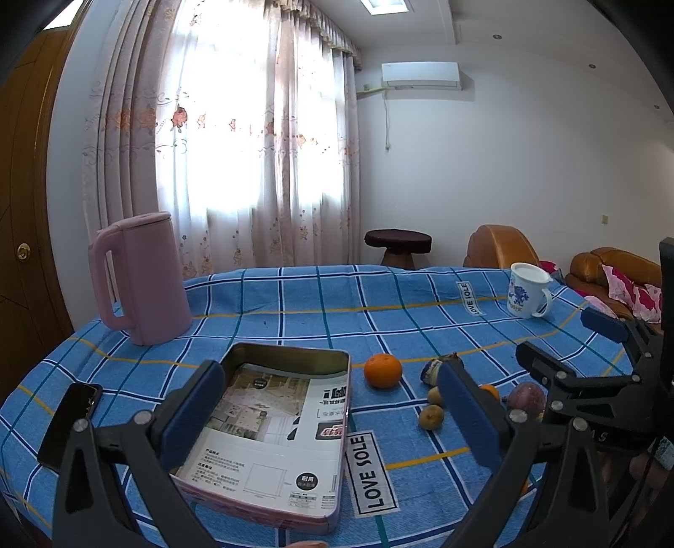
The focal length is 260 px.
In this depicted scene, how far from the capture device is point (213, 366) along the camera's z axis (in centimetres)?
10.1

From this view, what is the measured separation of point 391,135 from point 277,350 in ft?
8.73

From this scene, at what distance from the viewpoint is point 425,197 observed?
7.724 ft

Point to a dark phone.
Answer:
(68, 421)

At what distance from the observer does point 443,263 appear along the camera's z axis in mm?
2460

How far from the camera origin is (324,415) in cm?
25.5

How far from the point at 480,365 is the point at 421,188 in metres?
2.42

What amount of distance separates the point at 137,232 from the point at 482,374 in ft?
1.81

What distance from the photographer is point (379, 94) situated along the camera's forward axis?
7.001 ft

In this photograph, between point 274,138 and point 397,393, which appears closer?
point 397,393

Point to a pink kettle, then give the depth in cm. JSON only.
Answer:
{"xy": [143, 277], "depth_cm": 33.8}

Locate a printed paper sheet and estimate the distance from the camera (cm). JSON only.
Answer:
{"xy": [270, 421], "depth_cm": 24.5}

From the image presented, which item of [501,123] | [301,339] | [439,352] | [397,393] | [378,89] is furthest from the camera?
[378,89]

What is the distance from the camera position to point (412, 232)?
232.2cm

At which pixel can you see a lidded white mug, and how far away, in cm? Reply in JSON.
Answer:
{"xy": [527, 290], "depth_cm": 41.1}

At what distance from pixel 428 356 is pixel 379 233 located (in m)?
2.04

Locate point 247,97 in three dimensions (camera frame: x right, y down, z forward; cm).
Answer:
(-45.2, -104.5, 107.3)

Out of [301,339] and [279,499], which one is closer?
[279,499]

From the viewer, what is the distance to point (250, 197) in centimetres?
134.2

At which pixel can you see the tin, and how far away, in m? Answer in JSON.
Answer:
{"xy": [295, 353], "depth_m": 0.305}

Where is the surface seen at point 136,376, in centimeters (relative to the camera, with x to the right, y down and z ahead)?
(-28.2, 12.8, 28.2)

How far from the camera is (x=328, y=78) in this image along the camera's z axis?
1.72 m
